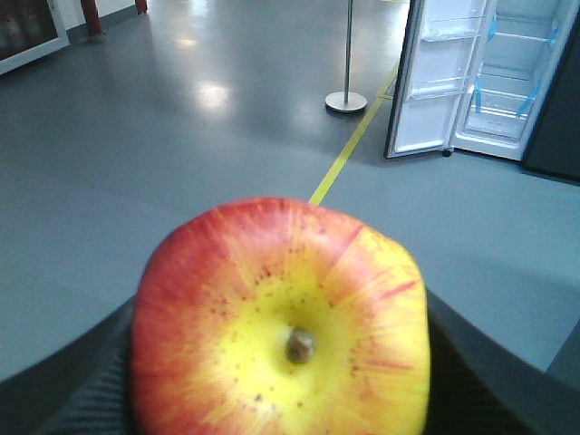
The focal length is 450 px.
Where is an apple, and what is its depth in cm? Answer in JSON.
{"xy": [282, 309], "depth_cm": 9.2}
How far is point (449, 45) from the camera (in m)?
2.016
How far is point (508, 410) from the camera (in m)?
0.067
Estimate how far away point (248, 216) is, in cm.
9.6
